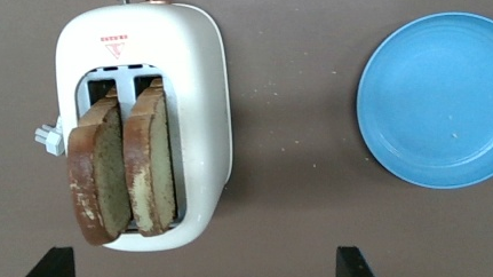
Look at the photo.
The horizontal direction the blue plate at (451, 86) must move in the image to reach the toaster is left.
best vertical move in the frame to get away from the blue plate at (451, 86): down
